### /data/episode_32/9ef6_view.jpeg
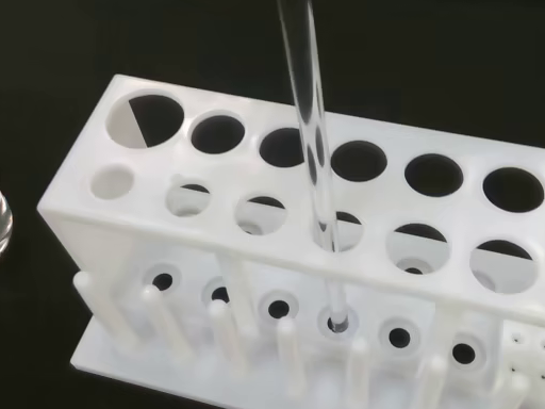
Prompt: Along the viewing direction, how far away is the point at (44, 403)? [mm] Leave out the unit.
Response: 294

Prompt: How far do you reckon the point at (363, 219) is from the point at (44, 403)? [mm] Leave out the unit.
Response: 169

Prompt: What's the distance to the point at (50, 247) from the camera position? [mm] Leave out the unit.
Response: 339

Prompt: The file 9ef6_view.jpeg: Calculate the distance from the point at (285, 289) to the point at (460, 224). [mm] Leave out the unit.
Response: 109

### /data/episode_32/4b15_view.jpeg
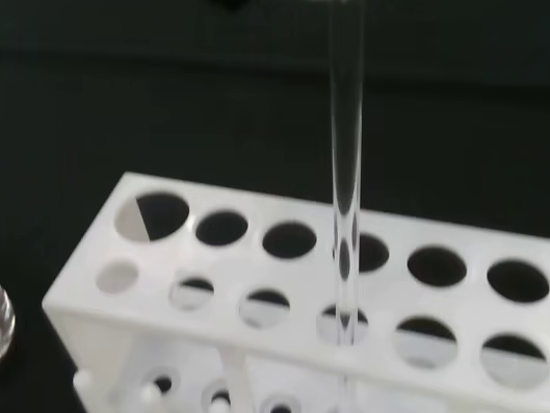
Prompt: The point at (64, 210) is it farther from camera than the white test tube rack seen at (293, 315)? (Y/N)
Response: Y

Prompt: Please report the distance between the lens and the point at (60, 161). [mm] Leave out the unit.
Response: 430

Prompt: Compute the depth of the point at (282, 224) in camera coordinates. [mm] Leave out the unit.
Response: 257

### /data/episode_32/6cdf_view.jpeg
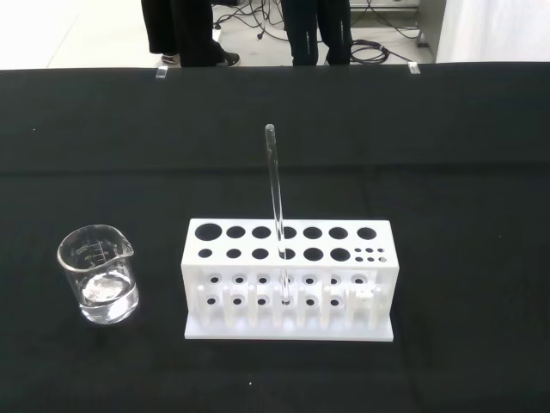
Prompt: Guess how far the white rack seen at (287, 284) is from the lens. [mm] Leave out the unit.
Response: 563

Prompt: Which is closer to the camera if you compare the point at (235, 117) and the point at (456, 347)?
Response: point at (456, 347)

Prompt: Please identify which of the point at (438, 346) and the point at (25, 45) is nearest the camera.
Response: point at (438, 346)

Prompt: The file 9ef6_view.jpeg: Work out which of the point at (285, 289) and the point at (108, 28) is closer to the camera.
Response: point at (285, 289)

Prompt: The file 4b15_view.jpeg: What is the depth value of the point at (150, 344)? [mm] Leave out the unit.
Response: 317

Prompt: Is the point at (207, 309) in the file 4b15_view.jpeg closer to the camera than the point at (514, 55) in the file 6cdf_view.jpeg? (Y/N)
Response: Y

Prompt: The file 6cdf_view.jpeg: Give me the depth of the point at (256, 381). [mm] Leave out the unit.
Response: 544

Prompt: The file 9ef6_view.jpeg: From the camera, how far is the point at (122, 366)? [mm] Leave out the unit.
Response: 295

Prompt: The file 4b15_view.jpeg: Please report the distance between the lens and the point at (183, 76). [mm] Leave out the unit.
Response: 485

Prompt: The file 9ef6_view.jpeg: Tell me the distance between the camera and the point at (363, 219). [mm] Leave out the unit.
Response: 227

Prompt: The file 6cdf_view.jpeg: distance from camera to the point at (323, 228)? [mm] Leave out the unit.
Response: 583

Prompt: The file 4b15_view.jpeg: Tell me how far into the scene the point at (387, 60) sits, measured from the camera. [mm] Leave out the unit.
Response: 476

